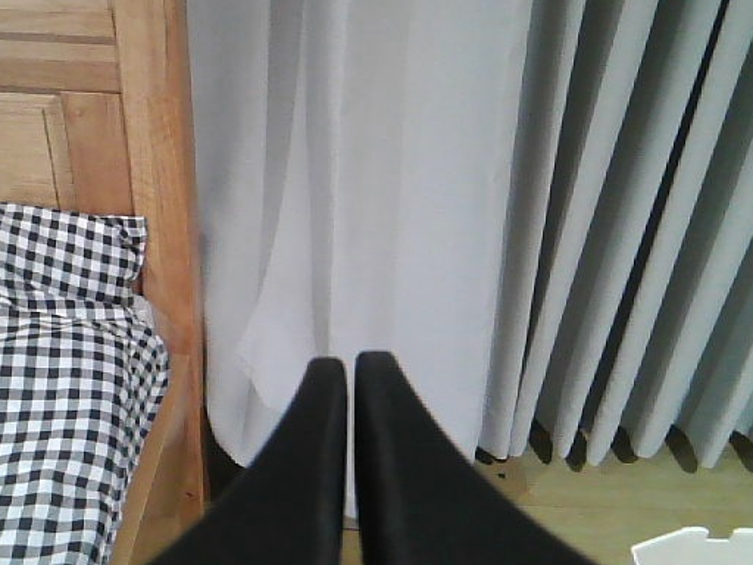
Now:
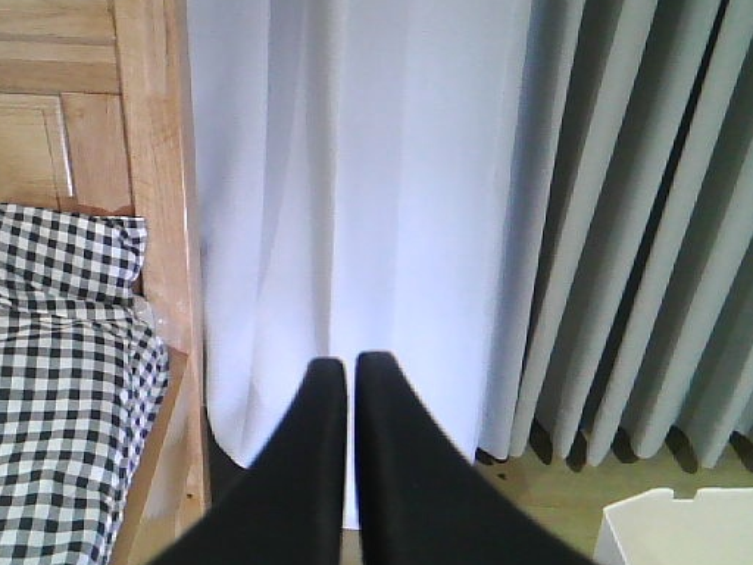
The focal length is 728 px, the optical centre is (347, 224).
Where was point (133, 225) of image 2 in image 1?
[132, 225]
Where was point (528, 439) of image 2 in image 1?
[528, 438]
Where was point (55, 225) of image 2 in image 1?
[54, 225]
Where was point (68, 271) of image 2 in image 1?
[68, 270]
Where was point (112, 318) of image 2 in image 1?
[112, 318]
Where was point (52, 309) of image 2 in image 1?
[51, 309]
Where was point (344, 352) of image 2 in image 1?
[344, 351]
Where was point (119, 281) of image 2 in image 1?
[119, 281]
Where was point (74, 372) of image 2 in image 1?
[73, 372]
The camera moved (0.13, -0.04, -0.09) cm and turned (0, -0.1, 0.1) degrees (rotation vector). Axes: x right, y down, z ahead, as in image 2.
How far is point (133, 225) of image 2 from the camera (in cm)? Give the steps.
Same point in image 1: (132, 225)
Lens distortion: small
Corrected for the turn = (132, 225) rotated by (0, 0.1, -0.1) degrees = (133, 225)
Shift in x = 133 - 133 = 0 px, too small to triangulate
Estimated depth ~ 85.3 cm
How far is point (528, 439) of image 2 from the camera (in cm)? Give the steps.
Same point in image 1: (528, 438)
Lens distortion: small
Corrected for the turn = (528, 438) rotated by (0, 0.1, -0.1) degrees = (530, 438)
Shift in x = 530 - 528 = 2 px, too small to triangulate
Estimated depth ~ 132.6 cm
